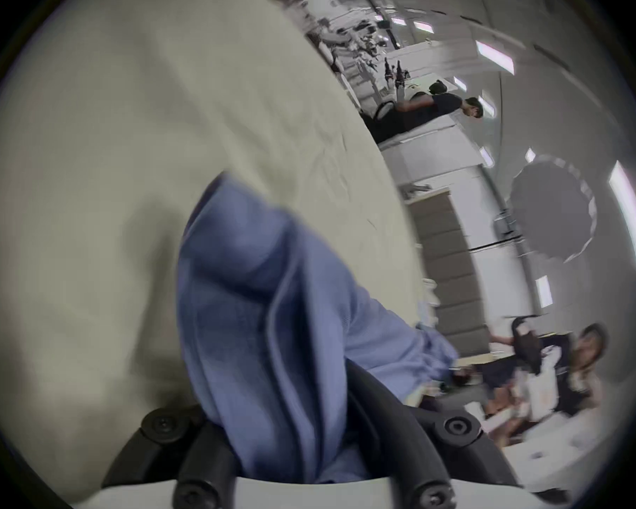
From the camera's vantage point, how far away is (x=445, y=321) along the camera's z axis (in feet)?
3.248

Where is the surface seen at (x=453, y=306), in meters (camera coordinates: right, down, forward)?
(0.817, 0.308, 0.998)

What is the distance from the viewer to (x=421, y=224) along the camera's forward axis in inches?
50.66

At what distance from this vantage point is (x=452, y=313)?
988 mm

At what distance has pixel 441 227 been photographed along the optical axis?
3.919 ft

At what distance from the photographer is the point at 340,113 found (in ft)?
1.467

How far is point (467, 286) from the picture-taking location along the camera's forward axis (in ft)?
3.253

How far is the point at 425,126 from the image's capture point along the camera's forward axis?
2.873 meters

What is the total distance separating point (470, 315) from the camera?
3.043ft

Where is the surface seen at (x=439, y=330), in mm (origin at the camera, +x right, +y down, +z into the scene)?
(722, 443, 995)

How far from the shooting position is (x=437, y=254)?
1153mm
